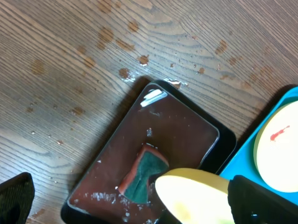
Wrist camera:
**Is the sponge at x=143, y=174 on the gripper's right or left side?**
The answer is right.

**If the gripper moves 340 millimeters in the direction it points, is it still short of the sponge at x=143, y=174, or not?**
Nope.

